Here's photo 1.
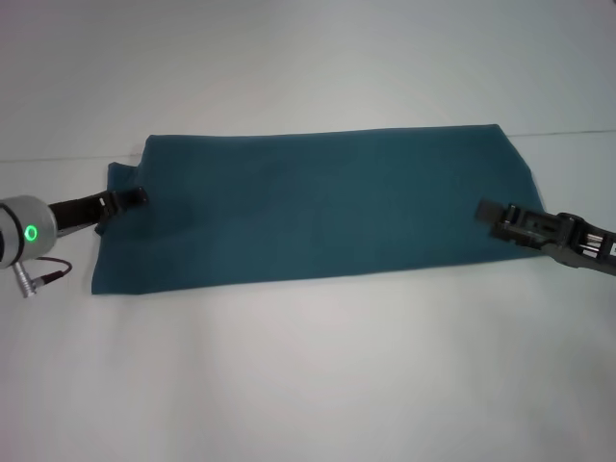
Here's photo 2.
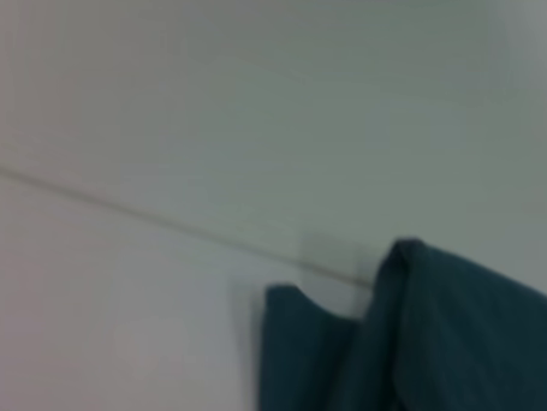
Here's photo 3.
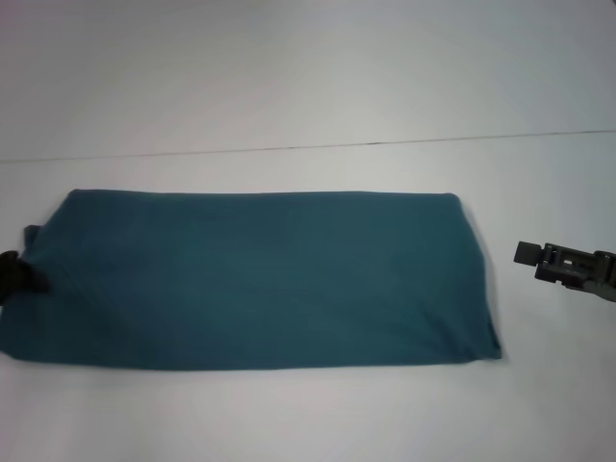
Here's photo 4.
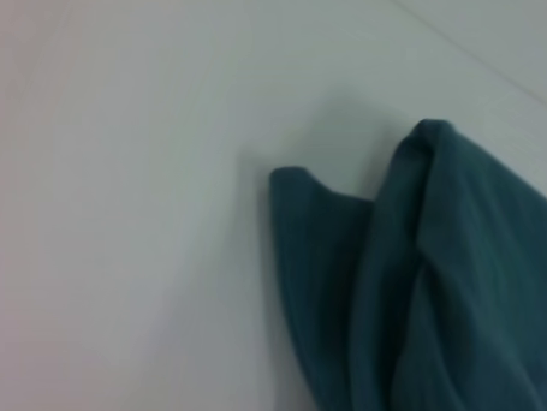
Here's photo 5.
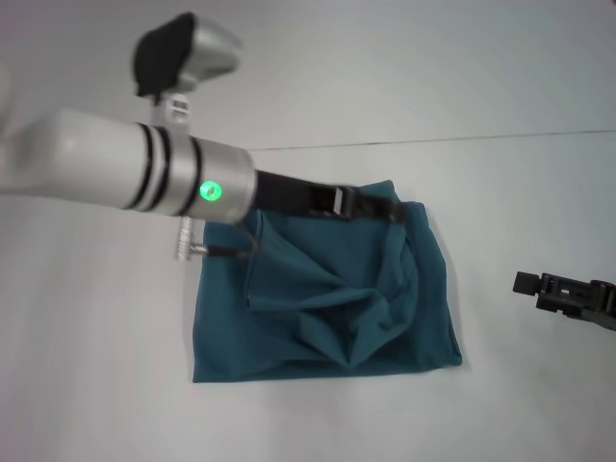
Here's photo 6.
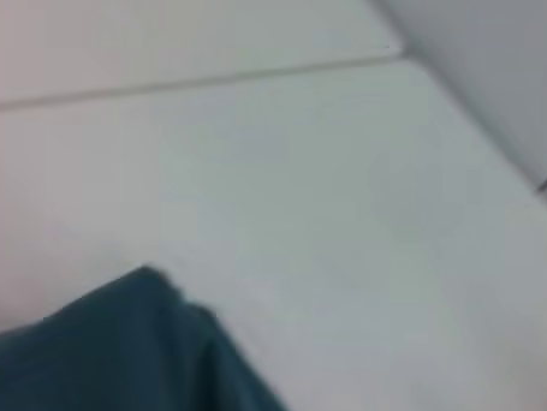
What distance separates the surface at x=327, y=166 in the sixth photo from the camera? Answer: 503 millimetres
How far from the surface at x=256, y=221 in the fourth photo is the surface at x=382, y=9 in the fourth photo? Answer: 148 millimetres
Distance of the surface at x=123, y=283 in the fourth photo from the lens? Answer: 210 millimetres
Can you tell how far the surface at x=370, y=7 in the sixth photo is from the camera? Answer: 719 millimetres
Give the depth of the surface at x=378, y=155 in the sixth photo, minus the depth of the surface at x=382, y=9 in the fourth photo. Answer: 209 millimetres
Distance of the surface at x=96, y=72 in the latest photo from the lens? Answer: 432 millimetres
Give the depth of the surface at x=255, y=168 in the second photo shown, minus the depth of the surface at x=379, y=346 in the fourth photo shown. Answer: 95 millimetres
